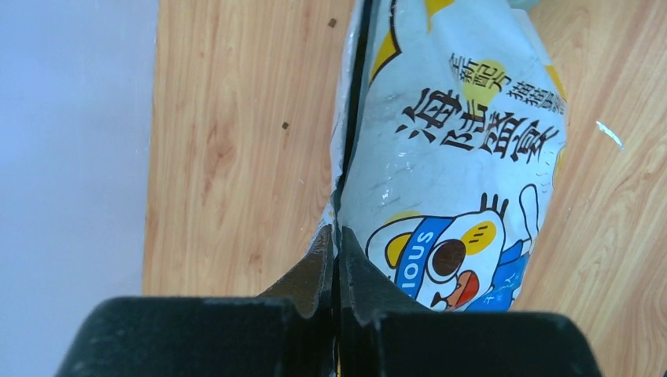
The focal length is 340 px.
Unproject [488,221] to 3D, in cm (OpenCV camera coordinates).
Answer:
(7.8, 1.5, 17.6)

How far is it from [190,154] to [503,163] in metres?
0.473

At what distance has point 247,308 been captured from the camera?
0.110 feet

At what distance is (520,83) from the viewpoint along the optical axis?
0.148m

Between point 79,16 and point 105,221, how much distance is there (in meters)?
0.294

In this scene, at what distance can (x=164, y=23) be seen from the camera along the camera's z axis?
502mm

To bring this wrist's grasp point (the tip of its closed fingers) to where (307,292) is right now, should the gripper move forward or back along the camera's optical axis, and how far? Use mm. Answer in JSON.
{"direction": "back", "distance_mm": 72}

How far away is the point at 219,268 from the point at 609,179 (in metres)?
0.508

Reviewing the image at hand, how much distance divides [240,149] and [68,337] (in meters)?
0.416

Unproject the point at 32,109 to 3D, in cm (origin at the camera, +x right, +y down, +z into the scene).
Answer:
(-37.4, -10.1, 41.0)

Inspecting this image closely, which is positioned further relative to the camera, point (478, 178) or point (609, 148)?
point (609, 148)

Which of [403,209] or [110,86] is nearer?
[403,209]

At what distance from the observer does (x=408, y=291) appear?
0.169 m

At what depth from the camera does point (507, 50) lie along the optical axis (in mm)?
139

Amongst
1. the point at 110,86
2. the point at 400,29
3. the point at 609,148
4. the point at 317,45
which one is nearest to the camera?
the point at 400,29

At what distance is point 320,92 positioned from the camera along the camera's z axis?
16.18 inches

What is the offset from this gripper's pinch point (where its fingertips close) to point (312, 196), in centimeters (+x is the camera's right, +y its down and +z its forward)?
(-3.3, -1.1, 29.0)

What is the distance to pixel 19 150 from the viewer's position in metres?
0.410

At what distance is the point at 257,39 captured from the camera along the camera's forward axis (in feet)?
1.437

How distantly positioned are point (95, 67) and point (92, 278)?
327mm

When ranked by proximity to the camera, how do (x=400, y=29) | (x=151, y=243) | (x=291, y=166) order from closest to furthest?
(x=400, y=29)
(x=291, y=166)
(x=151, y=243)

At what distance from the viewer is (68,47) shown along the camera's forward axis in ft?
1.391

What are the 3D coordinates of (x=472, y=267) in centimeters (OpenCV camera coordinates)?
(7.2, 4.1, 18.5)

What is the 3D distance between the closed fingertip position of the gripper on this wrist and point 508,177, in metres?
0.094

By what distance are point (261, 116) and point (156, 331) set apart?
44.5 cm

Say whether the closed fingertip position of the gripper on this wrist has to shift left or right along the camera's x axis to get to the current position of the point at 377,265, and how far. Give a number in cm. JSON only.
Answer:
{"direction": "right", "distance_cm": 1.8}

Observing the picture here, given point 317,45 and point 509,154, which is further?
point 317,45
